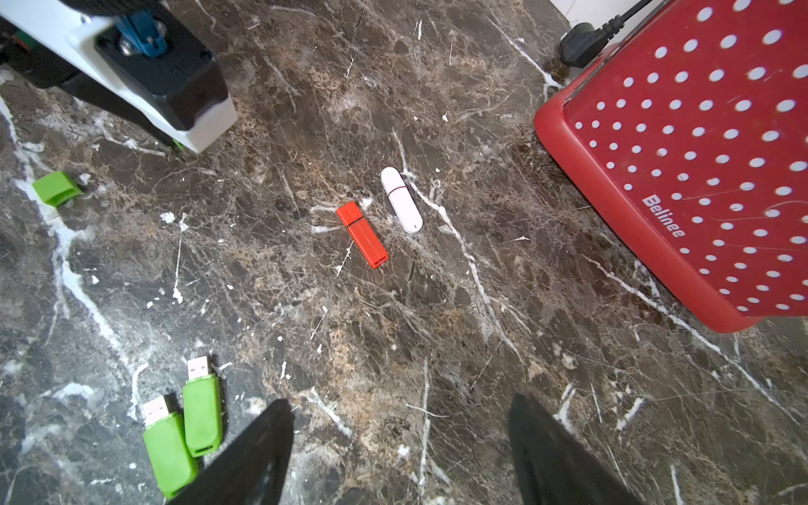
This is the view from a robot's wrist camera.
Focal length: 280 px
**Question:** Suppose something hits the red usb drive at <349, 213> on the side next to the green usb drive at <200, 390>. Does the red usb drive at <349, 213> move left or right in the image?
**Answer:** Right

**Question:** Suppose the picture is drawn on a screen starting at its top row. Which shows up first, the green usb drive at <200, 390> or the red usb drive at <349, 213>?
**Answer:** The red usb drive

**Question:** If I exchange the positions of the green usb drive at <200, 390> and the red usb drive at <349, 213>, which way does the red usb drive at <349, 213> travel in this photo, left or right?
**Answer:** Left

